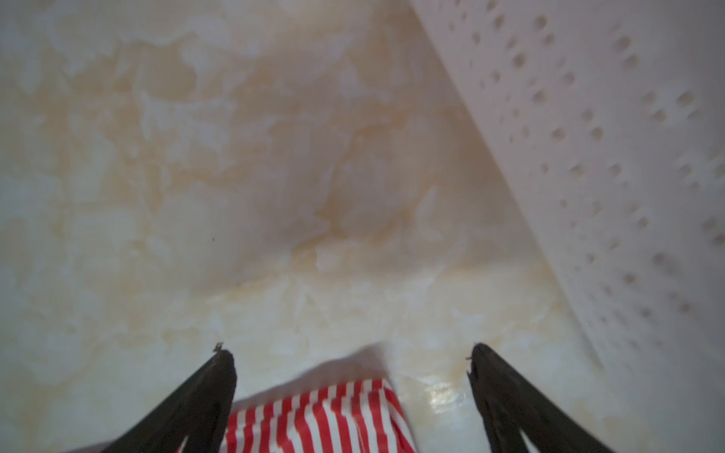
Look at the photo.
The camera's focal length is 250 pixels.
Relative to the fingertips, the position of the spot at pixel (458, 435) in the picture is lower.
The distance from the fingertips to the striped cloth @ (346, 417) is 0.052 m.
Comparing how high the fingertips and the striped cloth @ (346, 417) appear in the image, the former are higher.
